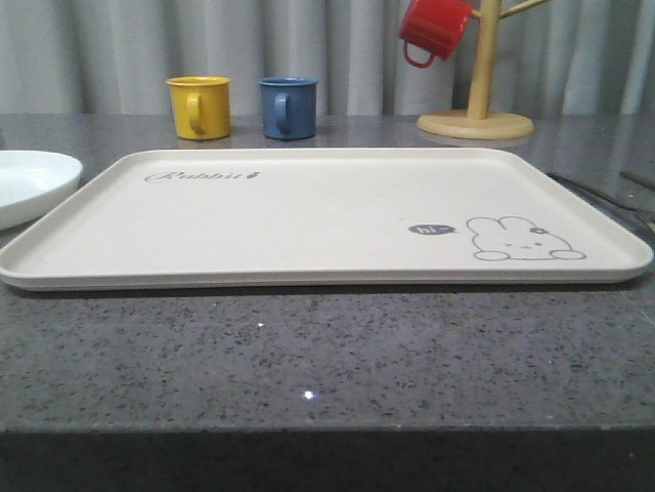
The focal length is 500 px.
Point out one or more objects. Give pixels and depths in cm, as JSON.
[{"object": "grey curtain", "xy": [58, 57], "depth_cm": 74.9}]
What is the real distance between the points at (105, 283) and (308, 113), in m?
0.402
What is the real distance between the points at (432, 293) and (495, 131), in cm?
41.5
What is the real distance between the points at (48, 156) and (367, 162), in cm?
30.3
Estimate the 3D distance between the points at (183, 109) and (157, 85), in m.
0.205
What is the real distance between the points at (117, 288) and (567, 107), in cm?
73.7
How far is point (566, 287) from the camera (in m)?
0.278
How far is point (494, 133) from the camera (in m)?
0.622
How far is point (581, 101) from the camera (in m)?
0.768
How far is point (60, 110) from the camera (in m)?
0.771
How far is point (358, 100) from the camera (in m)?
0.767
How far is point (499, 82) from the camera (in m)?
0.763
